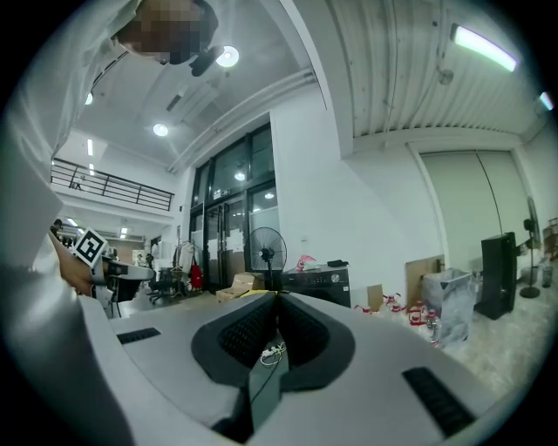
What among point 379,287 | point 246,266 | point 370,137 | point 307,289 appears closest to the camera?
point 307,289

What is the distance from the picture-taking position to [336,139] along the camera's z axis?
5.884 feet

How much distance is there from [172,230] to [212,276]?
8.842ft

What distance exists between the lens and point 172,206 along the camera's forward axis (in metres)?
4.381

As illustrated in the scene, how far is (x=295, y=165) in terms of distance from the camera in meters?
2.208

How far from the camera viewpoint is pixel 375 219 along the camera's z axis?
5.125 feet

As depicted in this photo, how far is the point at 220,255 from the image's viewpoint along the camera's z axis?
3.067 metres

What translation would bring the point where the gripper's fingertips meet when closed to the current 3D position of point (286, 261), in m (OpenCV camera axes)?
(0.095, 0.501, 1.936)

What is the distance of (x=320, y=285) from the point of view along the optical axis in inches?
40.38

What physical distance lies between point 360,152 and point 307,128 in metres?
1.156

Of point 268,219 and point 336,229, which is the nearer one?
point 336,229

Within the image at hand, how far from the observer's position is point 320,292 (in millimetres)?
1016

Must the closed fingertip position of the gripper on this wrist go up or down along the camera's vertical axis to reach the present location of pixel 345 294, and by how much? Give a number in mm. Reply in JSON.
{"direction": "down", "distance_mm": 496}

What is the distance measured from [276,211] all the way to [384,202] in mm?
1869

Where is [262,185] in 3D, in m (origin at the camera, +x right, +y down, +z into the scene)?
(-0.400, -0.911, 2.846)

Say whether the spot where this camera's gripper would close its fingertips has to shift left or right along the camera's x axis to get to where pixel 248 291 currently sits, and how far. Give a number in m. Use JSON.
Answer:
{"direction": "left", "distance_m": 0.457}

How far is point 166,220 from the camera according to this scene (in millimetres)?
4147

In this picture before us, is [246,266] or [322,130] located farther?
[246,266]

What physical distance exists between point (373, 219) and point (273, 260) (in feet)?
5.678

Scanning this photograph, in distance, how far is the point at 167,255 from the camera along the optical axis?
3931 mm

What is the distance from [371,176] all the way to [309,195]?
99.6 centimetres

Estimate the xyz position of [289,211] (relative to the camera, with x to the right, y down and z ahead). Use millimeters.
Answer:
(134, -255, 2141)

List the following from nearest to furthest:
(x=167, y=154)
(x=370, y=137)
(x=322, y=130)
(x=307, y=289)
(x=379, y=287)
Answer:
(x=307, y=289) → (x=379, y=287) → (x=370, y=137) → (x=322, y=130) → (x=167, y=154)

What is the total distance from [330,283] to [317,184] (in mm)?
1518

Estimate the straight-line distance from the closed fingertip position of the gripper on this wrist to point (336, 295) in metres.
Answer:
1.093

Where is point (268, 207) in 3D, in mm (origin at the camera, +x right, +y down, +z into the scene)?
(-271, -406, 2775)
